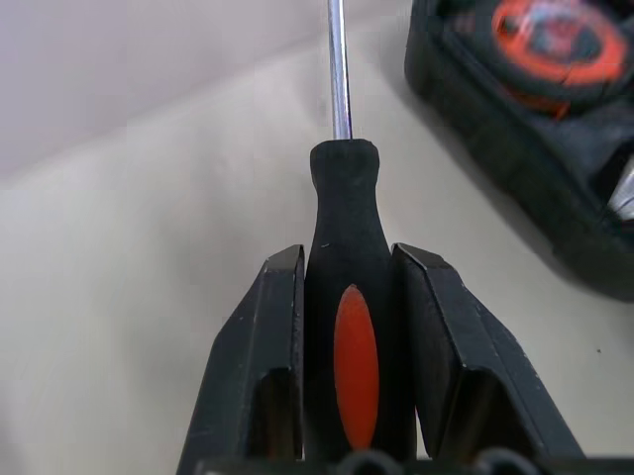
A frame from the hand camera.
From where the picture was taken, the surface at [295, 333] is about 6.3 cm away.
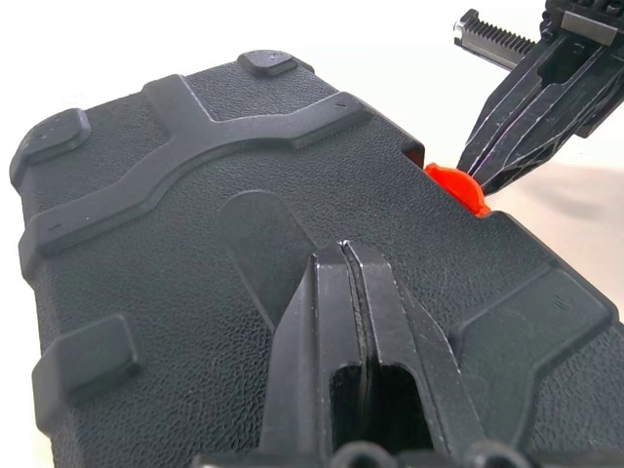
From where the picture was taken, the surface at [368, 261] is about 8.2 cm away.
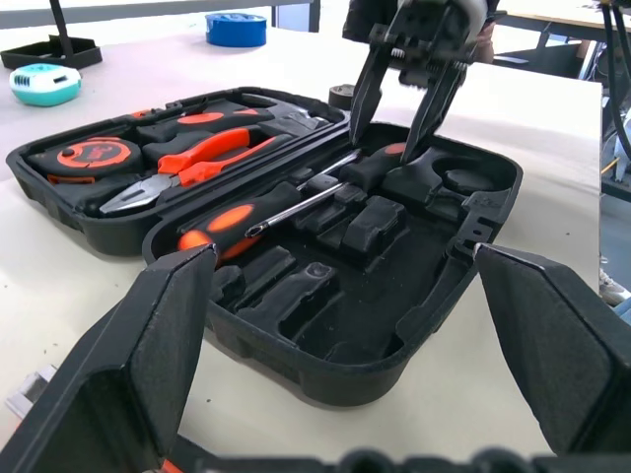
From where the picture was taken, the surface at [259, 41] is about 74.0 cm away.
